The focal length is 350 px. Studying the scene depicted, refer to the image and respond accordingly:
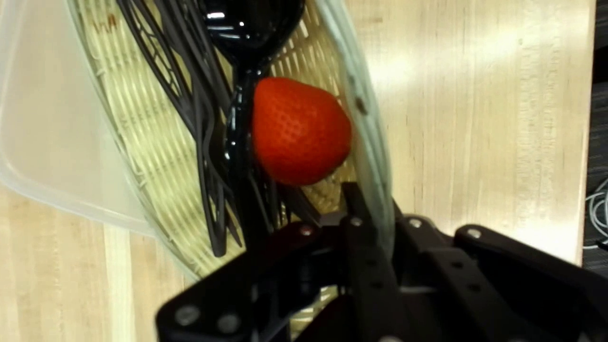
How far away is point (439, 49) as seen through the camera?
0.920 feet

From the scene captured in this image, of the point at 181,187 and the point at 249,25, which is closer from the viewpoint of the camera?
the point at 249,25

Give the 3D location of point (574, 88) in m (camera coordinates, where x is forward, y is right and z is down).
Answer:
(0.267, 0.207, -0.064)

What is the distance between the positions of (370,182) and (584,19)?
25.3 centimetres

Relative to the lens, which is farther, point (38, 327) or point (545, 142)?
point (38, 327)

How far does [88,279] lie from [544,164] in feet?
1.408

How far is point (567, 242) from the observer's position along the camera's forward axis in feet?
0.925

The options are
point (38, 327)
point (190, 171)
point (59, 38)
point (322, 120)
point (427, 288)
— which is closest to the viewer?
point (427, 288)

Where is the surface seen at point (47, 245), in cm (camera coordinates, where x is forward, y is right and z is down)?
(35.2, -25.9, 7.6)

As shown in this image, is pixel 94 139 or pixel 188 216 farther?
pixel 94 139

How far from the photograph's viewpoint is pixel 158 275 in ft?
1.103

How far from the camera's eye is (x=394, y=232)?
13.0 centimetres

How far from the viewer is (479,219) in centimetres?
29.0

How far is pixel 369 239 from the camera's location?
0.115 meters

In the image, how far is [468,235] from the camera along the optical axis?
117 millimetres

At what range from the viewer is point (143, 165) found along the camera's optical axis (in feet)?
0.713

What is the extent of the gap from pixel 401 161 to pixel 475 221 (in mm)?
79

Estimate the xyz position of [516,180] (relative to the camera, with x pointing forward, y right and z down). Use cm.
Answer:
(28.3, 17.2, 0.8)

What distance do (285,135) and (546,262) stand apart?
4.08 inches

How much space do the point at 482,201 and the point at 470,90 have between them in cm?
9.1

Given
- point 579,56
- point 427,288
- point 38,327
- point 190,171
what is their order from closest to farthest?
point 427,288 < point 190,171 < point 579,56 < point 38,327

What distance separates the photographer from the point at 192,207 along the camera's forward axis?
0.222 m

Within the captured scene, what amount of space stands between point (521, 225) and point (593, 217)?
117.3 centimetres
